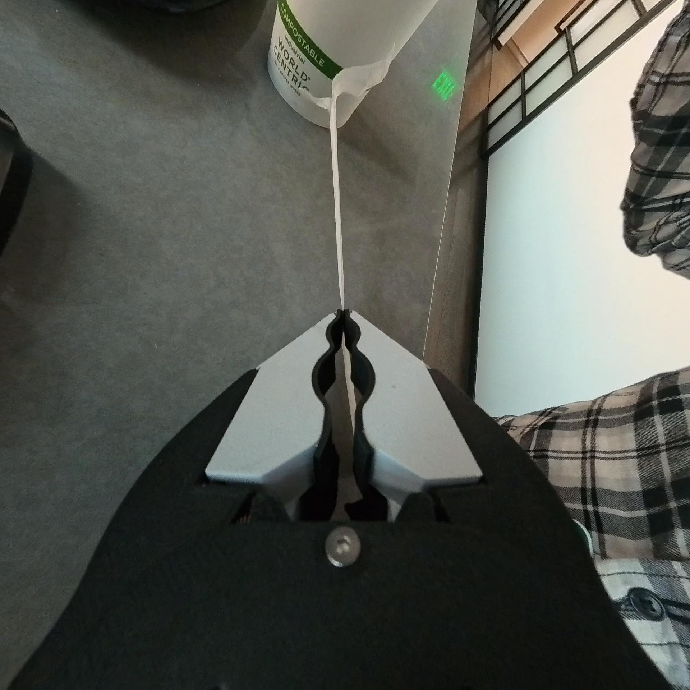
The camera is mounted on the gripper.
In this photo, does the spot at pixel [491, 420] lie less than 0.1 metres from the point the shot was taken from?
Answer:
yes
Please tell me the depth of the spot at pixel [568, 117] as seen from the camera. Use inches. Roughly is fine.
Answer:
approx. 86 inches
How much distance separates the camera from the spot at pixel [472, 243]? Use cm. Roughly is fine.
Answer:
approx. 235 centimetres
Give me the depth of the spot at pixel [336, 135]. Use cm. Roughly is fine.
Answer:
approx. 21 centimetres
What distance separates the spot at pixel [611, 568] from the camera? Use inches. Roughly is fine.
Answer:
approx. 5 inches
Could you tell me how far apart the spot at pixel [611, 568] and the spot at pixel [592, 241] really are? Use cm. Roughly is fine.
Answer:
approx. 209 centimetres
